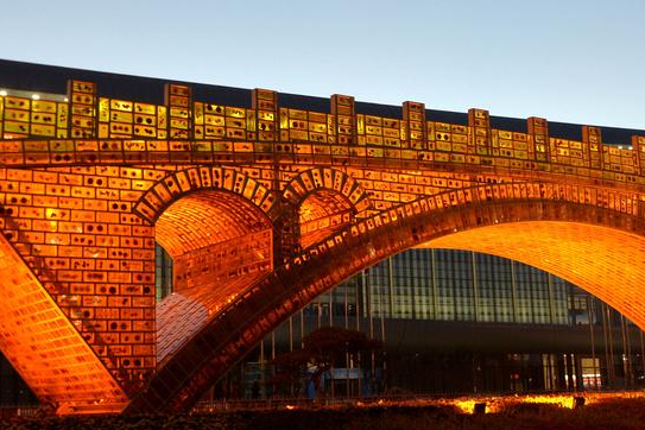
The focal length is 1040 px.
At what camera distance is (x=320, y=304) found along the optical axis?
53.1 m

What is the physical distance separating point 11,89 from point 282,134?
24.6 m

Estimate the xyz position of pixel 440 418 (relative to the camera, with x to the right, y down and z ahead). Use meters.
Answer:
(2.59, 4.47, 23.02)

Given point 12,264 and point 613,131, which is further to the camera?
point 613,131

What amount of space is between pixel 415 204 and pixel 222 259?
4981 mm

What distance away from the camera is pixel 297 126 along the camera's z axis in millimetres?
24717

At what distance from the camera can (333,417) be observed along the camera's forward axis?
865 inches

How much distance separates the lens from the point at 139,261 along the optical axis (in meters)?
21.8

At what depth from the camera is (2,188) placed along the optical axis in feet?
67.9

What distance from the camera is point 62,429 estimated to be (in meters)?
18.1

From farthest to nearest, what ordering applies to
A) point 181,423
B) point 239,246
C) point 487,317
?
1. point 487,317
2. point 239,246
3. point 181,423

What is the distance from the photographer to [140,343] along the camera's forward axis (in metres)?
21.5

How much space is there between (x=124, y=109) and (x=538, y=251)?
16558 millimetres

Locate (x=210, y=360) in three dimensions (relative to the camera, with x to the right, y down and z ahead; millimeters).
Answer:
(-2332, 3045, 22194)

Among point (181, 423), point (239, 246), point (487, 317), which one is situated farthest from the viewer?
point (487, 317)

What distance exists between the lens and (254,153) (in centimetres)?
2361

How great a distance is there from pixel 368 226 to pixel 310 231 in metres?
1.66

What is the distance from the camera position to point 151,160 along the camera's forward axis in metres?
22.3

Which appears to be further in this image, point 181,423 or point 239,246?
point 239,246

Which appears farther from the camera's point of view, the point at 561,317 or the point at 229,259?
the point at 561,317

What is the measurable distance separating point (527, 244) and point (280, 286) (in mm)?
12160

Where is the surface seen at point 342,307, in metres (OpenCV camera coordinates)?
(1.04, 4.67, 53.25)

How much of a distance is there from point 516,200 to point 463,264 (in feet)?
104
